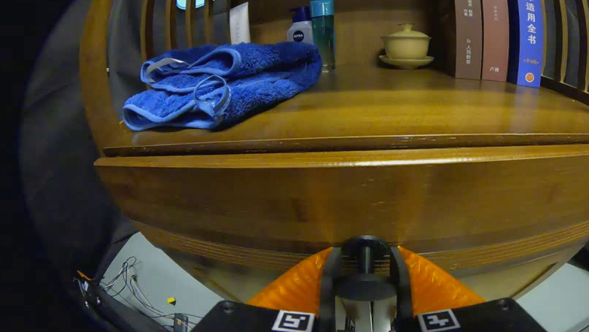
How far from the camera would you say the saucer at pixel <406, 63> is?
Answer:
Its depth is about 287mm.
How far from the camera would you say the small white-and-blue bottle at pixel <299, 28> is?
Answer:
Its depth is about 339mm.
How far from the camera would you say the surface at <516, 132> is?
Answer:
Its depth is about 85mm.
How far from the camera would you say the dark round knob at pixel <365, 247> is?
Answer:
Its depth is about 122mm.
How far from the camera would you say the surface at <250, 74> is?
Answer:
Its depth is about 184mm.
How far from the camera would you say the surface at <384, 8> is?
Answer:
Its depth is about 316mm.
